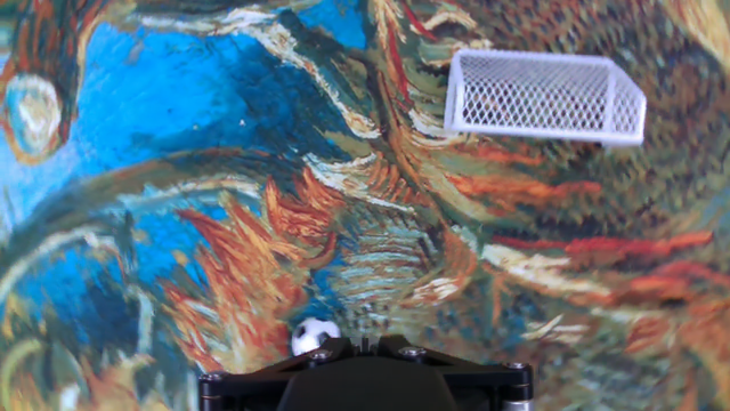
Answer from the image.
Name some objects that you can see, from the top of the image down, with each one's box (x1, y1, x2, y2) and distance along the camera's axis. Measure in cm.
- white toy soccer goal: [445, 50, 647, 146], 36.2 cm
- small soccer ball: [291, 317, 341, 356], 36.0 cm

